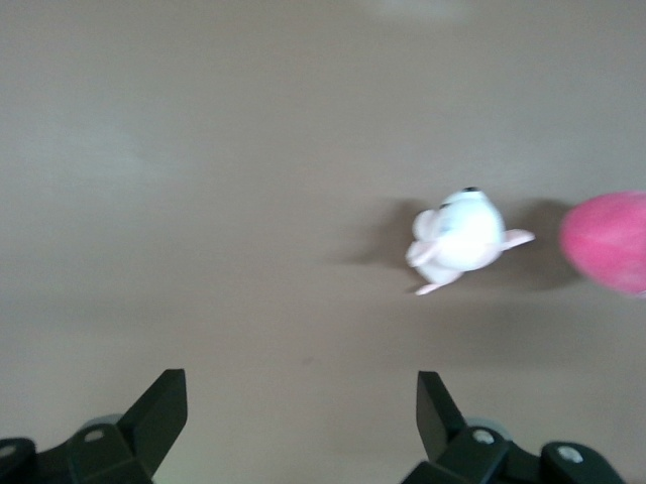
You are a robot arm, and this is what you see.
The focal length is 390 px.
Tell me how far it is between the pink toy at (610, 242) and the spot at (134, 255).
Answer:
My estimate is 72 centimeters.
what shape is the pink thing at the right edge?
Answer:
The part in view is rounded, like an egg or ball.
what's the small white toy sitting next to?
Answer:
It's next to a bright pink rounded object, which is on its right.
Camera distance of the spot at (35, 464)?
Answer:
10 centimeters or so.
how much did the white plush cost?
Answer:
Can't tell from the photo.
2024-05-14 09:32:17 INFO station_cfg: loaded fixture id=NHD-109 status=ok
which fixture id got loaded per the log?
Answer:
NHD-109
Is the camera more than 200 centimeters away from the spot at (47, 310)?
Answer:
No
